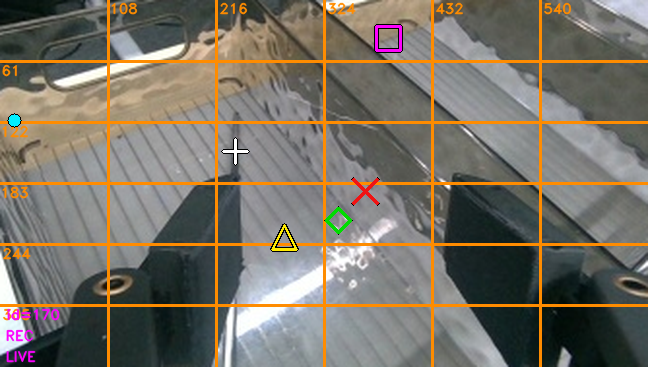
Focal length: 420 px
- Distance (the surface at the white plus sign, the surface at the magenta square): 188 millimetres
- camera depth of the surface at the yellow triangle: 235 millimetres
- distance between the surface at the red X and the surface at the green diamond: 30 millimetres
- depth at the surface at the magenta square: 370 millimetres
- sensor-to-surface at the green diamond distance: 246 millimetres
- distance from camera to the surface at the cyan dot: 232 millimetres
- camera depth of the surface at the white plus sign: 265 millimetres
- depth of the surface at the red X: 227 millimetres
